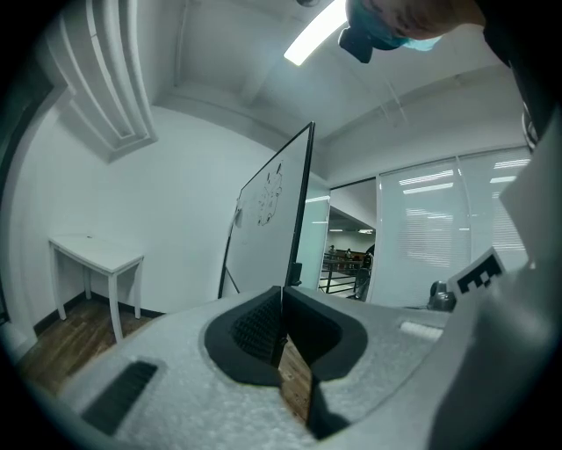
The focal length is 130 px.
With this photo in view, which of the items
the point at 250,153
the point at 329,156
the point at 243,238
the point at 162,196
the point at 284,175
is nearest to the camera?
the point at 284,175

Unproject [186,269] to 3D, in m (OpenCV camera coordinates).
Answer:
(-1.053, 0.518, 1.249)

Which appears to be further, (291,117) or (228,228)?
(291,117)

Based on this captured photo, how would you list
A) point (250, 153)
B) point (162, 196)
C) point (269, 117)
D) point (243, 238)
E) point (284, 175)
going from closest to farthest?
point (284, 175) → point (243, 238) → point (162, 196) → point (250, 153) → point (269, 117)

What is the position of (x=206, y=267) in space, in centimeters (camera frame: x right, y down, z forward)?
(-85.2, 51.3, 136.1)

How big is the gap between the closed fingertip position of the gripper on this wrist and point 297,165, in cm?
48.0

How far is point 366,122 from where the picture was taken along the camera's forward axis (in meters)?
2.006

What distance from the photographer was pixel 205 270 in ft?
4.448

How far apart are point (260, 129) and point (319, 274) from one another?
2.676 meters

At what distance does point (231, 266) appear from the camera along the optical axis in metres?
1.094

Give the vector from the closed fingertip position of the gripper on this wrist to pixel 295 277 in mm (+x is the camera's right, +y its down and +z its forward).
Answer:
(33, 104, 256)

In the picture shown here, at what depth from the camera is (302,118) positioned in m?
2.142

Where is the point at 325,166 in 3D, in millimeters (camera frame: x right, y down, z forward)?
(965, -1238, 2702)

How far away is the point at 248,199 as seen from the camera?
110.0cm

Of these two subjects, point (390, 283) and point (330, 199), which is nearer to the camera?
point (390, 283)

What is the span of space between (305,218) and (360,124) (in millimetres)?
2302

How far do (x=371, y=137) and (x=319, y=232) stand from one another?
6.661ft

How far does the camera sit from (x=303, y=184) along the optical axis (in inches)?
17.05

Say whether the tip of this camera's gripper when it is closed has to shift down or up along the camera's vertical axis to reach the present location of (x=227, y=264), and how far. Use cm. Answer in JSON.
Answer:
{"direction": "down", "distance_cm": 36.0}

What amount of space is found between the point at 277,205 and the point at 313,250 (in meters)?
1.783

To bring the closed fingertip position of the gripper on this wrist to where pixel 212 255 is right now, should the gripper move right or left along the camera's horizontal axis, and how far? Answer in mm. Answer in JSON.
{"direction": "left", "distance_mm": 794}

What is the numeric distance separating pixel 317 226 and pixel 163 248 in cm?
218.3

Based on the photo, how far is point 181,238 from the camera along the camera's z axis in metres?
1.242

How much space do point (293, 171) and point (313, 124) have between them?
0.234 m

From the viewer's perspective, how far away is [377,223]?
5.139 feet

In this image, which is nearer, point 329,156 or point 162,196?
point 162,196

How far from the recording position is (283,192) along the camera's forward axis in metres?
0.541
